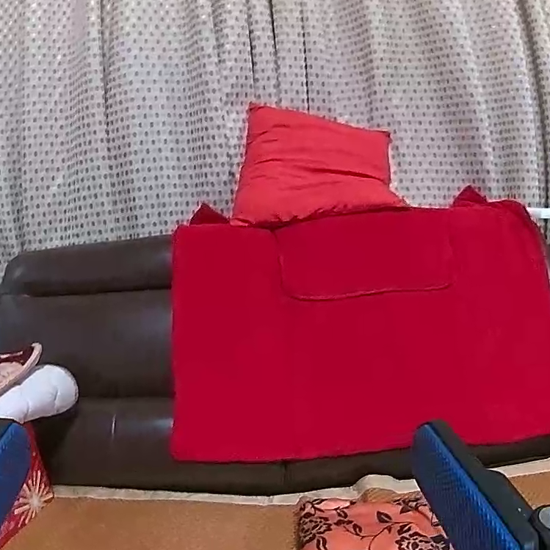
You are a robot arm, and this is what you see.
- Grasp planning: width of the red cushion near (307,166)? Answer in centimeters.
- 36.8 centimeters
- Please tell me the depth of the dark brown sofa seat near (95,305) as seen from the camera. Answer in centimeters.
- 100.8 centimeters
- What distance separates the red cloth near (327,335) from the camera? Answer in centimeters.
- 93.0 centimeters
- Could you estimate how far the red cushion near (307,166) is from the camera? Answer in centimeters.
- 106.3 centimeters
